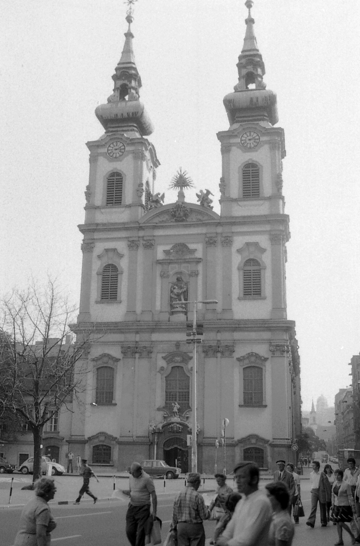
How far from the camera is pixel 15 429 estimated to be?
53.4 meters

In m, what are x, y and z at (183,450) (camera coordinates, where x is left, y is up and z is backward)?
(-0.26, -12.60, -46.60)

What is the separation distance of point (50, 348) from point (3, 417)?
22513 millimetres

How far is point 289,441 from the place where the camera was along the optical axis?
4531 cm

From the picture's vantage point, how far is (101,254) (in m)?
51.8

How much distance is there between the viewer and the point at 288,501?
22.0ft

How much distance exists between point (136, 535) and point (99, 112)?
1988 inches

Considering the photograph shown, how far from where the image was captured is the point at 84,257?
52.2 meters

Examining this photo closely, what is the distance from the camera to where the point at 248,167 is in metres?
52.1

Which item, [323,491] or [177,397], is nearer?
[323,491]

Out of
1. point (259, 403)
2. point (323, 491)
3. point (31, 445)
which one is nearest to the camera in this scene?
point (323, 491)

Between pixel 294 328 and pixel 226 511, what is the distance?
40469mm

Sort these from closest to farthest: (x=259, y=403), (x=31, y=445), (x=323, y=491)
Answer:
(x=323, y=491) → (x=259, y=403) → (x=31, y=445)

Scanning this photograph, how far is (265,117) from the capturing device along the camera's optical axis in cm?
5454

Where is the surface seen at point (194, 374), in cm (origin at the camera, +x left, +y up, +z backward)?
(-75, -539, -3495)

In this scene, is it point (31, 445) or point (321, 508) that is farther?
point (31, 445)

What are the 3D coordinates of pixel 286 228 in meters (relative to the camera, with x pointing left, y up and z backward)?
(-8.24, 3.44, -51.05)

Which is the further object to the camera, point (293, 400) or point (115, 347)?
point (293, 400)

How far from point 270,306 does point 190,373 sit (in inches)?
297

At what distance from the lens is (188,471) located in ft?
145

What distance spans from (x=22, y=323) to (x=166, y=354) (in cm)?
1646

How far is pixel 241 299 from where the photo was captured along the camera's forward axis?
4831cm

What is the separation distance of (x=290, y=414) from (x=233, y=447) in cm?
702
